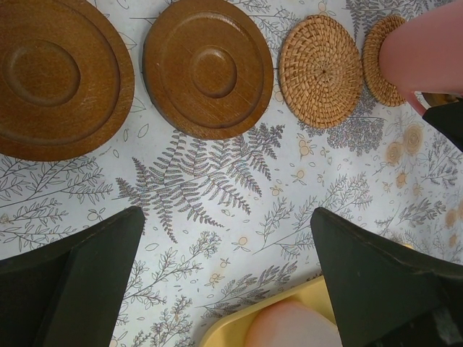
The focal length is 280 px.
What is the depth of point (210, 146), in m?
0.237
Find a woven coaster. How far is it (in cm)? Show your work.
Position in the image: (320, 64)
Endpoints: (320, 15), (320, 127)
Span in pixels = 127 − 15 = 112 px
True span ≈ 10.6 cm
Distance from the camera = focal length × true span ÷ span in pixels = 280 × 10.6 ÷ 112 = 26.5 cm
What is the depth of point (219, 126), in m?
0.228
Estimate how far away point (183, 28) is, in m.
0.207
